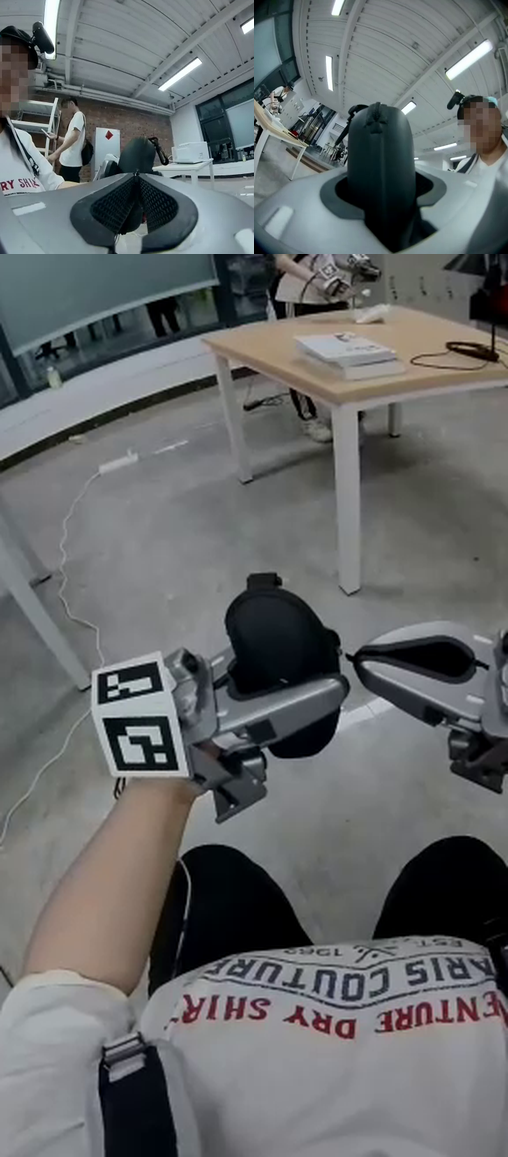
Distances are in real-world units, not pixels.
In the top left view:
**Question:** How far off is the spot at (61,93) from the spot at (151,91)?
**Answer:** 256 cm

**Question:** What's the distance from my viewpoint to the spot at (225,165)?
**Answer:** 206 cm

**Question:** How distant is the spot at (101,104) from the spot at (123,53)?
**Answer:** 150 cm

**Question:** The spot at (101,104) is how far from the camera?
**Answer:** 287 cm

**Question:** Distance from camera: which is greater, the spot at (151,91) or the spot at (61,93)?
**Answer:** the spot at (151,91)

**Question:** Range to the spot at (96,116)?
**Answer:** 271 cm

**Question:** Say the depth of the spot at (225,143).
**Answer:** 224 cm

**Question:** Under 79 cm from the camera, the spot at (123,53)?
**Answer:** no

